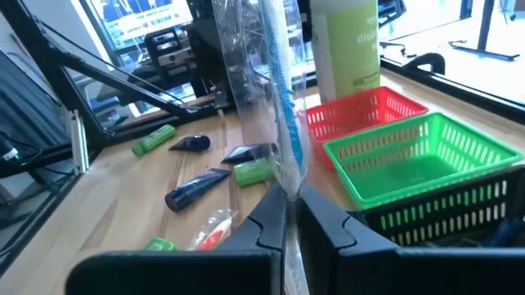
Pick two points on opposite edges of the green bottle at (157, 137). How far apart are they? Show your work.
Physical size ≈ 9.8 cm
Opposite edges: (133, 153), (173, 127)
Apparent size = √((173 − 133)² + (153 − 127)²) = 48 px
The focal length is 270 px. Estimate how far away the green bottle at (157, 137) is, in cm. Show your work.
Depth = focal length × physical size ÷ apparent size = 270 × 9.8 ÷ 48 = 55.1 cm
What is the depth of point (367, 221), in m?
0.23
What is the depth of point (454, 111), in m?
0.42
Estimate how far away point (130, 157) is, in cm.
56.1
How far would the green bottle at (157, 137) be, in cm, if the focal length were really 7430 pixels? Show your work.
Depth = focal length × physical size ÷ apparent size = 7430 × 9.8 ÷ 48 = 1517.0 cm
